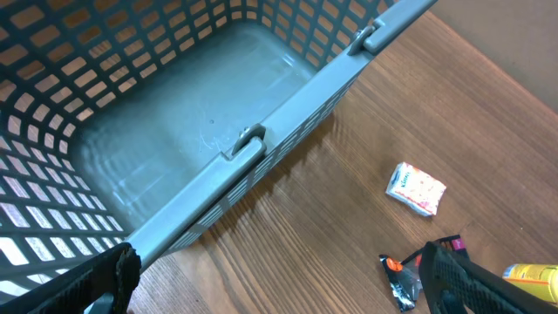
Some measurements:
- Could you estimate how far the spot at (318, 175) is from the camera?
- 0.434 m, roughly.
- Could you estimate how far the spot at (414, 197) is from the camera?
- 0.400 m, roughly.
- Could you estimate how far the spot at (110, 272) is from the camera?
- 0.081 m, roughly.
- Could you estimate how far the spot at (168, 242) is from the camera?
- 0.126 m, roughly.
